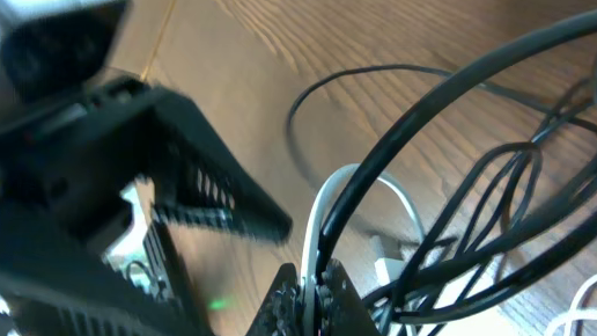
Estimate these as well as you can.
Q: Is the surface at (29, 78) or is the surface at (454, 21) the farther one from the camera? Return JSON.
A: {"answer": "surface at (454, 21)"}
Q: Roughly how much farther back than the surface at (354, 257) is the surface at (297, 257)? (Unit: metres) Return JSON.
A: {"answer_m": 0.059}
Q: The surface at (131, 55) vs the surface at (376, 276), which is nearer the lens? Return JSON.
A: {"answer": "surface at (376, 276)"}
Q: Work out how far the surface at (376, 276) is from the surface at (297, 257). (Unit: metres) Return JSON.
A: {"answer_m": 0.110}
